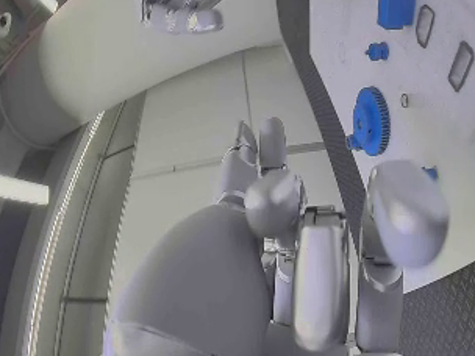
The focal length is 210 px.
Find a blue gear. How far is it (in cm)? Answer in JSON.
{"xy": [371, 133], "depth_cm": 19.0}
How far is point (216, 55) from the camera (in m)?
1.313
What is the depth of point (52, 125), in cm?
123.6
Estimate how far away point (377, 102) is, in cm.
16.9
